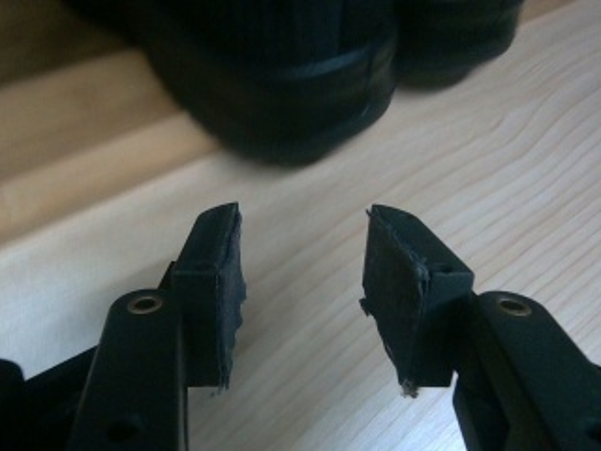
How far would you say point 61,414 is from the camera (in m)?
0.060

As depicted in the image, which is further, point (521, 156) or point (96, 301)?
point (521, 156)

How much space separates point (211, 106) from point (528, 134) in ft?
0.517

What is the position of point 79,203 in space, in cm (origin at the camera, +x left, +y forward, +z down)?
(8.7, 15.4, -0.9)

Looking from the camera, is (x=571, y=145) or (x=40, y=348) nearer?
(x=40, y=348)

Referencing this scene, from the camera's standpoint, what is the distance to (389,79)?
16.1 cm

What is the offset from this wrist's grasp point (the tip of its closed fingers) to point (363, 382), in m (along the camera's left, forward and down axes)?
(-0.021, 0.029, 0.046)

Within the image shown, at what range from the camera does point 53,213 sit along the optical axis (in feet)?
0.491

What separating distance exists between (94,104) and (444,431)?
0.191 m

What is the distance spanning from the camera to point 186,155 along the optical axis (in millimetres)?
169

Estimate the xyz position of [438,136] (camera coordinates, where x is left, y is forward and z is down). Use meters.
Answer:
(-0.066, 0.203, -0.043)

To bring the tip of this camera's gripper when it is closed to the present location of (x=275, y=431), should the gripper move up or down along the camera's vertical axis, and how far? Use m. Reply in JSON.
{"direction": "down", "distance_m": 0.059}

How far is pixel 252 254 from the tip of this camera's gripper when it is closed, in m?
0.050

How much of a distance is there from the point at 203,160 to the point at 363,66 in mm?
78

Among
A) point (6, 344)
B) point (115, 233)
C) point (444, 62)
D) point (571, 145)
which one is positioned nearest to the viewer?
point (6, 344)

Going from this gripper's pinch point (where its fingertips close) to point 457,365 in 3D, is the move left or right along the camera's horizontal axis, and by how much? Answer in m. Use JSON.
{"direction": "right", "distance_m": 0.029}

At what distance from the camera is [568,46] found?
25.2 centimetres

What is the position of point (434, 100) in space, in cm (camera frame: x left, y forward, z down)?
(-6.8, 21.5, -6.4)

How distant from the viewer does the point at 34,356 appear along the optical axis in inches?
5.13

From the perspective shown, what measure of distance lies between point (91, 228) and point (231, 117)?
7.1 cm

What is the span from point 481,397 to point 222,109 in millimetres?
127

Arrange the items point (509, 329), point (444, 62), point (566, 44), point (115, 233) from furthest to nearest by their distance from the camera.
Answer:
1. point (566, 44)
2. point (444, 62)
3. point (115, 233)
4. point (509, 329)

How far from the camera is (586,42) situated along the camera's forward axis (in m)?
0.256

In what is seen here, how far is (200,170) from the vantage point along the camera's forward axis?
17.5 centimetres

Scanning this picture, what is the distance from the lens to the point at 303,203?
6.85 inches

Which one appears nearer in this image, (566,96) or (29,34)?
(29,34)

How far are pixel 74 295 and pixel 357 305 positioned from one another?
0.105 metres
